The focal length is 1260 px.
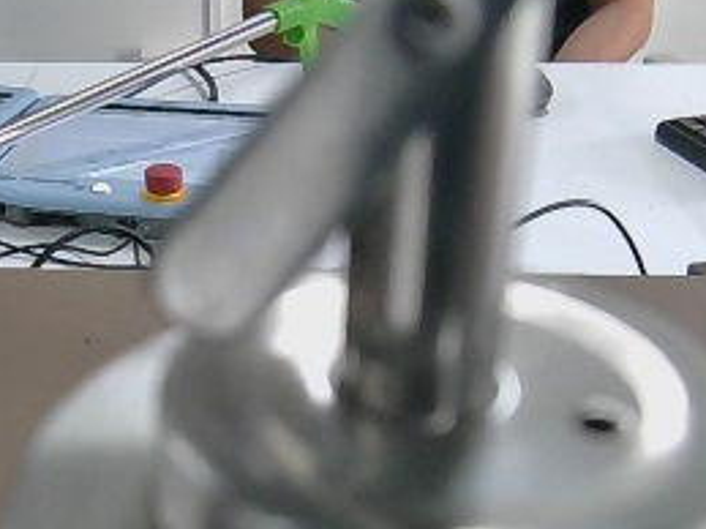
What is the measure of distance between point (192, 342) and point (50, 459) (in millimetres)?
27

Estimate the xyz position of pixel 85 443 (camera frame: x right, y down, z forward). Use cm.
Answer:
(-3.4, 2.2, 15.6)

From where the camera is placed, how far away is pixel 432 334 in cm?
13.3

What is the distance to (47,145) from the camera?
3.367 ft

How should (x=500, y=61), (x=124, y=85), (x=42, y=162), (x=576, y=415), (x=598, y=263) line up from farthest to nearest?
1. (x=124, y=85)
2. (x=42, y=162)
3. (x=598, y=263)
4. (x=576, y=415)
5. (x=500, y=61)

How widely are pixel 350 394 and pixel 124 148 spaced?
0.912m

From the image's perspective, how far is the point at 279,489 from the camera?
0.426ft

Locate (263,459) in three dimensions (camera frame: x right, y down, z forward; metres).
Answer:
(-0.010, 0.021, 0.133)

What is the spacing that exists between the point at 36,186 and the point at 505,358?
2.766ft

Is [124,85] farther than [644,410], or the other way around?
[124,85]

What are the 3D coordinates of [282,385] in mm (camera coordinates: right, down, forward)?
(-8, 14, 144)

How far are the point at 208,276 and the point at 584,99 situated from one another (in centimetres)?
116.0

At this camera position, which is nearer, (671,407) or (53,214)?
(671,407)

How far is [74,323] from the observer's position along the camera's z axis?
2.043 ft

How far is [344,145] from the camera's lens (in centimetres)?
11.9

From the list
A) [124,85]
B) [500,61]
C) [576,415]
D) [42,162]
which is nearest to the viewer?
[500,61]

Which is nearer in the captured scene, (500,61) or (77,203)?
(500,61)

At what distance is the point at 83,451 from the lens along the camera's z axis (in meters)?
0.155

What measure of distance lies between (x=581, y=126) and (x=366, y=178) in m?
1.083

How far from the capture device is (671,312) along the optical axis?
65.7 cm

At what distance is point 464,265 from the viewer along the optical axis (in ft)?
0.429

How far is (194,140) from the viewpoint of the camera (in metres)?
1.043

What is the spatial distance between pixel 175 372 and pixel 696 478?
0.191ft
